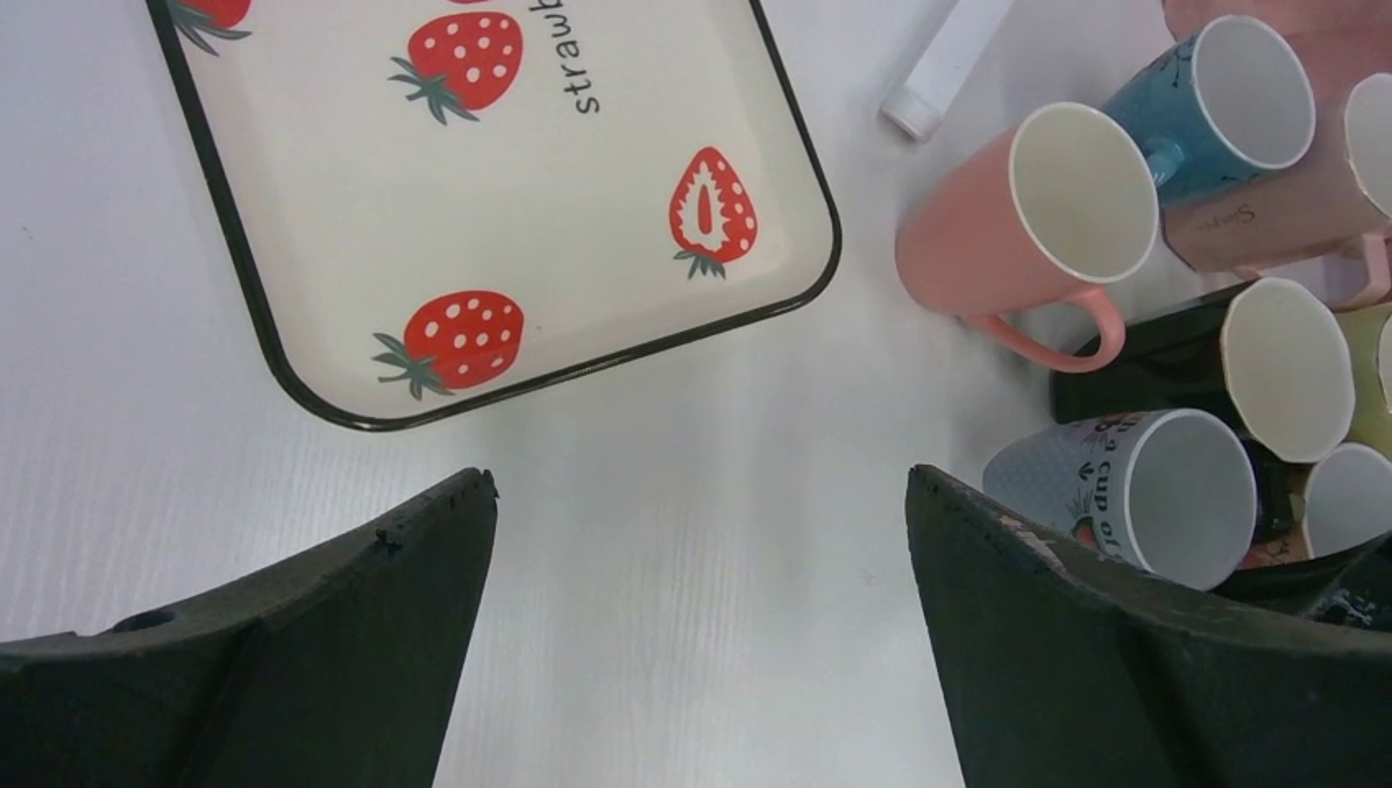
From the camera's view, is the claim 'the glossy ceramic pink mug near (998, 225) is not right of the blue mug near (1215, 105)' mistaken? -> no
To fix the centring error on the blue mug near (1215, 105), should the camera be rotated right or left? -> right
